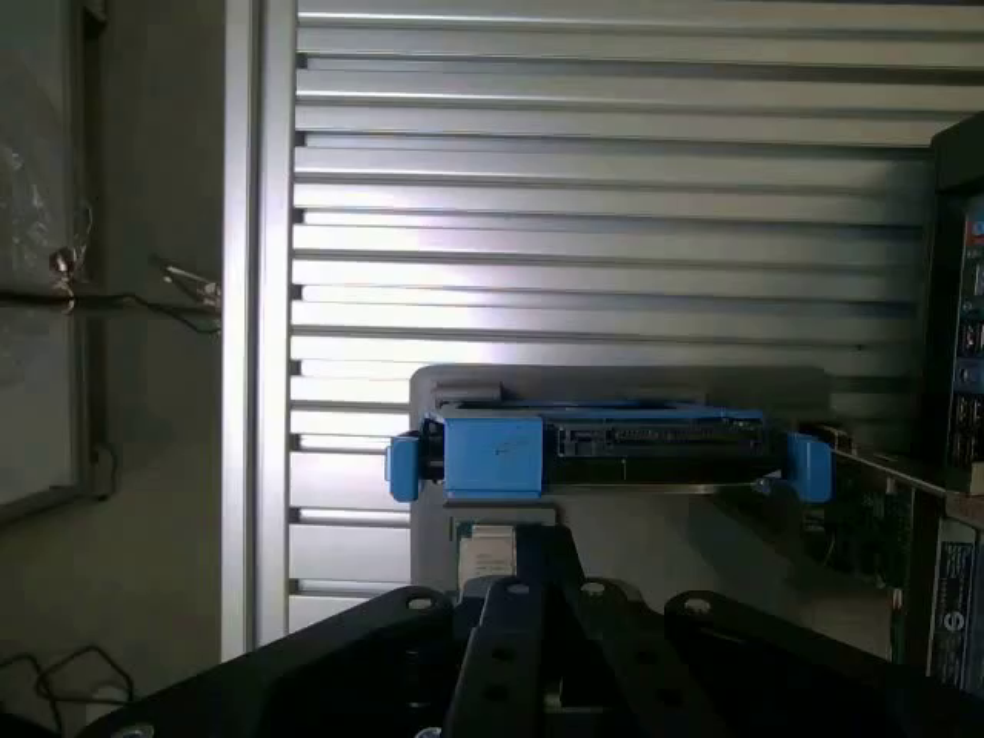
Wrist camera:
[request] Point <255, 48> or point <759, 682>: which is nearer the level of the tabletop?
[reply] point <255, 48>
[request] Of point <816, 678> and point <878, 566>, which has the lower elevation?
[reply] point <878, 566>
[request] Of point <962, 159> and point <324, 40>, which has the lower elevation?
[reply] point <324, 40>
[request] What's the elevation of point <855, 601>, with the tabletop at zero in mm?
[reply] 16
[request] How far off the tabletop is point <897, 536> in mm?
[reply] 80
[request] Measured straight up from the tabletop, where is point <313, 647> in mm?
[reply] 232
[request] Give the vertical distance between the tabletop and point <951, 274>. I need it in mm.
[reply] 22
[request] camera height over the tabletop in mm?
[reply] 319
